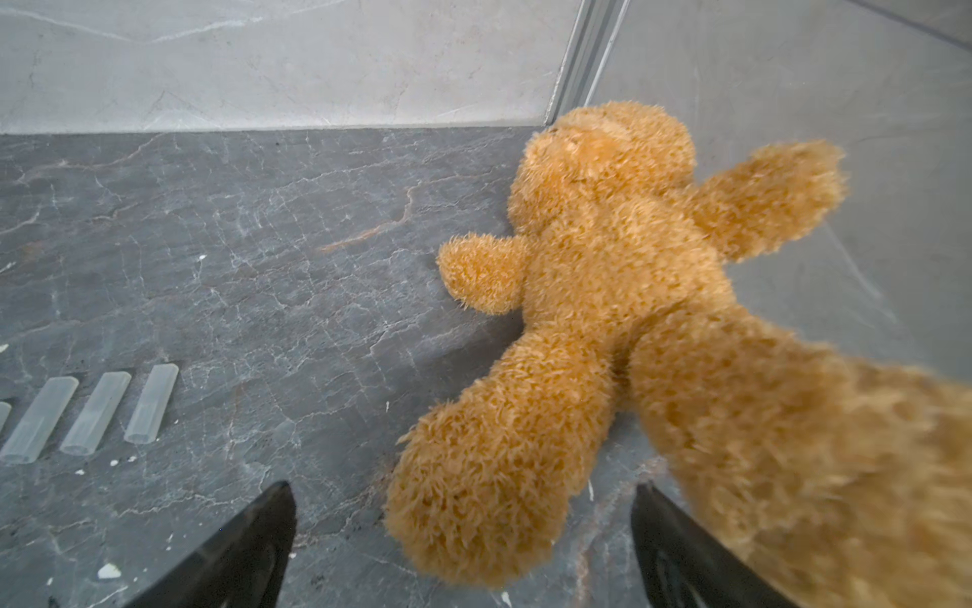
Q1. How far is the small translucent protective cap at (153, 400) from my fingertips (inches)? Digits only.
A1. 7.4

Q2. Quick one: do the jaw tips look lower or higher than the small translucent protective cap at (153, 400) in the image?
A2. lower

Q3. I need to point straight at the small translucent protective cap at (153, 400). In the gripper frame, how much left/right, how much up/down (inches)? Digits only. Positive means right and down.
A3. -6.6, 1.4

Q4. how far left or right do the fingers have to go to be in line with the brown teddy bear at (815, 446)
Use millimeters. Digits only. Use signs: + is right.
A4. 85

